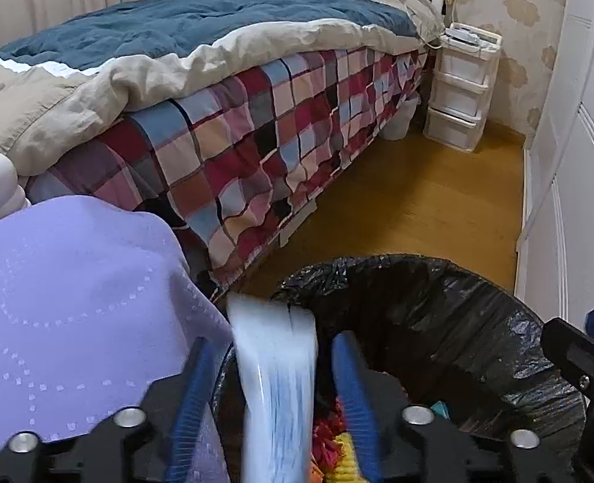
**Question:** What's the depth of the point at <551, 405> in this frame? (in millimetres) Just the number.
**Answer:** 207

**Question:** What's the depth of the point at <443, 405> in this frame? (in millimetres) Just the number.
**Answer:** 277

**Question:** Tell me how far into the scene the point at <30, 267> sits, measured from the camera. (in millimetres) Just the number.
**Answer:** 185

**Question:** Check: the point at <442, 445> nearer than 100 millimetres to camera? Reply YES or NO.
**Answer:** YES

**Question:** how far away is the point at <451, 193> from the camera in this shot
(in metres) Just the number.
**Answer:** 1.358

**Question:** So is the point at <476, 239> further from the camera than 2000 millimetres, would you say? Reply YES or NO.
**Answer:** NO

